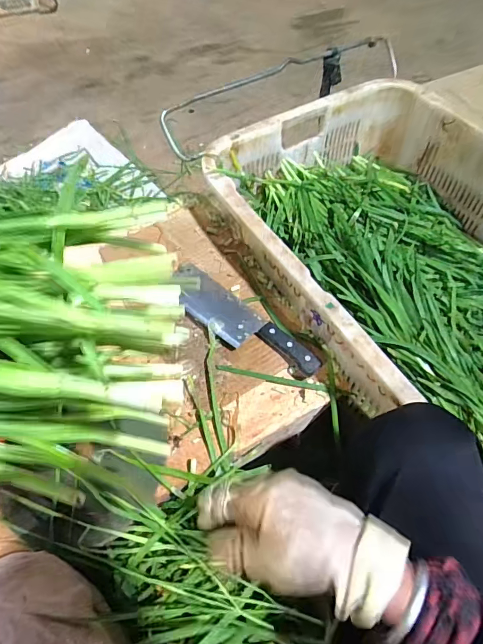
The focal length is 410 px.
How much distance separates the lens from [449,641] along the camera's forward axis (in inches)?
9.99

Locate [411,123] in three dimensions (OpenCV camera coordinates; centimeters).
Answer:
(32.1, -37.6, 78.0)

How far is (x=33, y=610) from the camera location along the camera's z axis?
1.258 feet

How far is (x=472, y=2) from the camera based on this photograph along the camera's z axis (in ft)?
5.05

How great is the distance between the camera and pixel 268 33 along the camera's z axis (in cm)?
149.4

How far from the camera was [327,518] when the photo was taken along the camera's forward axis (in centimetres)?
31.5

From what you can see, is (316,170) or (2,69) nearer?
(316,170)

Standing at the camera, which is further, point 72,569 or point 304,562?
point 72,569

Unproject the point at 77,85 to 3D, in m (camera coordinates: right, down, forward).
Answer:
(-0.543, -0.786, 1.371)

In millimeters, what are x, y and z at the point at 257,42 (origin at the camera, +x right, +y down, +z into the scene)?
(56, -992, 1464)

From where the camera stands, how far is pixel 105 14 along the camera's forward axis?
1.64 m

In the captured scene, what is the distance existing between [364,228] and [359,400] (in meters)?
0.29

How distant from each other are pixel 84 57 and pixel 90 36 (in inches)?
6.06

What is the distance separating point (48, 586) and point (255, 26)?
1.77 meters

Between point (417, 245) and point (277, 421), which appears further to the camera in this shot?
point (417, 245)

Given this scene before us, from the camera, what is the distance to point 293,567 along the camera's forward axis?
0.981 feet

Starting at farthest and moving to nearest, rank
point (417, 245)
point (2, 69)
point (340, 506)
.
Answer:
point (2, 69)
point (417, 245)
point (340, 506)

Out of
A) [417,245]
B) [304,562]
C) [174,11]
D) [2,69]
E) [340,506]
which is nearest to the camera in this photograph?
[304,562]

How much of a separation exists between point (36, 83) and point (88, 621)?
5.100ft

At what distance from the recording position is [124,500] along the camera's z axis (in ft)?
1.60

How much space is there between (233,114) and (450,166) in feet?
2.58

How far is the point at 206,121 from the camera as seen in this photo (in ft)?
4.26

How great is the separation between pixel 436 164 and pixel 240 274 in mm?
450
